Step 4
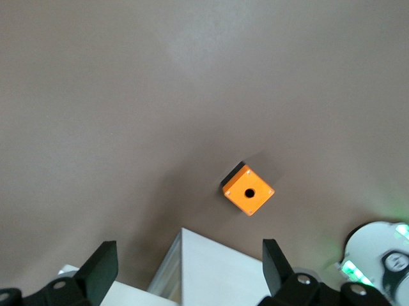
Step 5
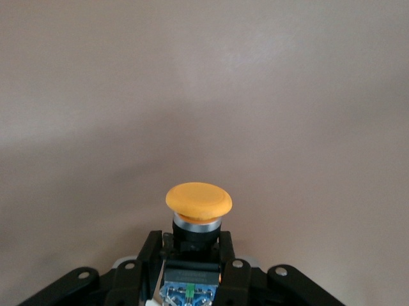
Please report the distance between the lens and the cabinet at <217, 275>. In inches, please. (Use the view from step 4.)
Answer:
The range from the camera to the cabinet at <217, 275> is 18.4 inches.
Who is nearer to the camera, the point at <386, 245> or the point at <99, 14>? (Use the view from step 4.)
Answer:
Of the two, the point at <386, 245> and the point at <99, 14>, the one nearest the camera is the point at <99, 14>.
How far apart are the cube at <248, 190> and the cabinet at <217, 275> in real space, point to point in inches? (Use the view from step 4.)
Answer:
Straight-line distance, the cube at <248, 190> to the cabinet at <217, 275>: 6.9 inches.
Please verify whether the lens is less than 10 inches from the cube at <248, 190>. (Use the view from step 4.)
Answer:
No.
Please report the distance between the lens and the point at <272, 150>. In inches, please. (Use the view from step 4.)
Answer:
The range from the camera to the point at <272, 150> is 21.5 inches.
